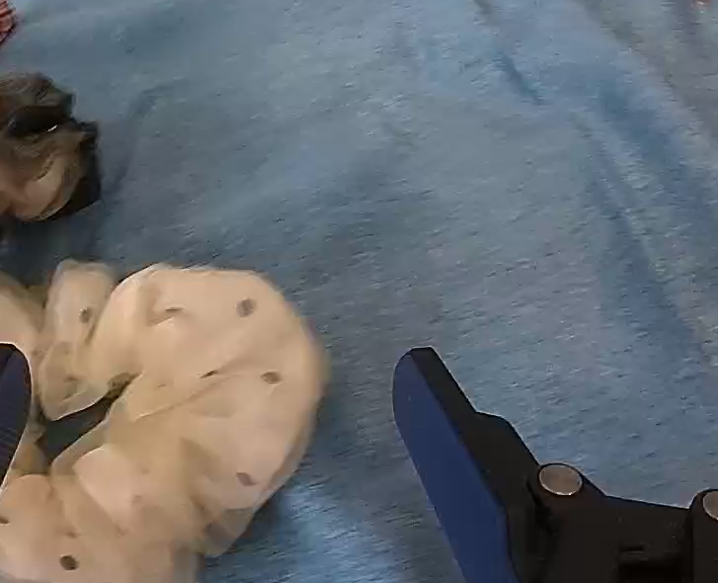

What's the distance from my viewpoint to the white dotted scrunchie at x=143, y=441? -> 0.141 m.
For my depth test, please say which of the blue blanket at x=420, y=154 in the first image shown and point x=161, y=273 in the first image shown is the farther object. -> The blue blanket at x=420, y=154 in the first image shown.
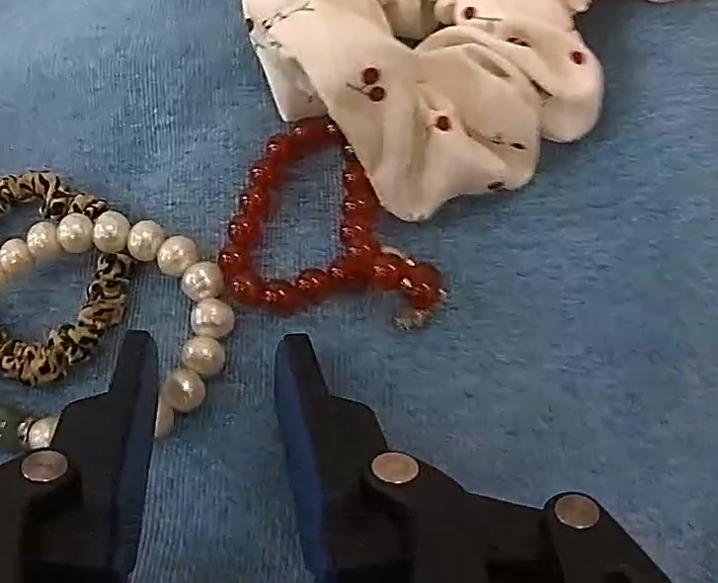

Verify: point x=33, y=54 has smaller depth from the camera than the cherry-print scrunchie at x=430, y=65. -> No.
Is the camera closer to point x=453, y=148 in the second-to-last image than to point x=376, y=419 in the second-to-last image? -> No.
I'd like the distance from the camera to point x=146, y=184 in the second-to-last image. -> 0.213 m.
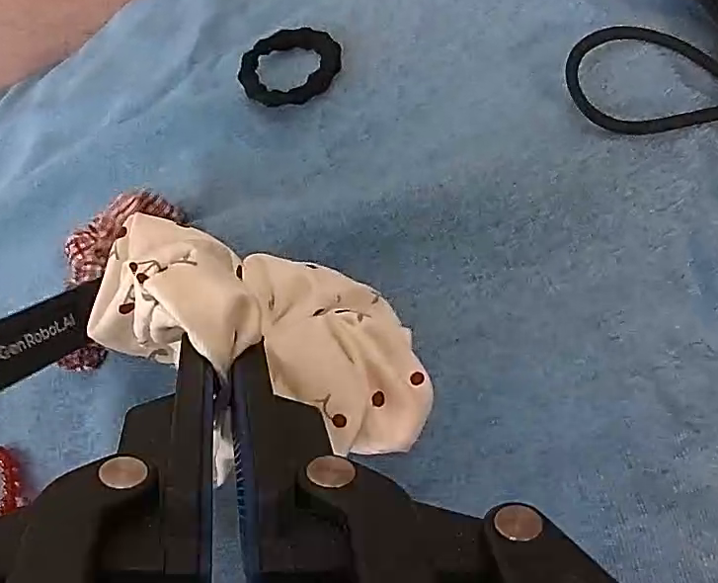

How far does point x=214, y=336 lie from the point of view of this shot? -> 0.114 m.
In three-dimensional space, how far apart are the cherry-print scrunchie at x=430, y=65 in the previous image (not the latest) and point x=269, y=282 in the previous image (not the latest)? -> 0.059 m.
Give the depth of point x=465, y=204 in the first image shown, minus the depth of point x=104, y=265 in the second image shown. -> 0.052 m.
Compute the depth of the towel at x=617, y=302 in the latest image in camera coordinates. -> 0.185 m.
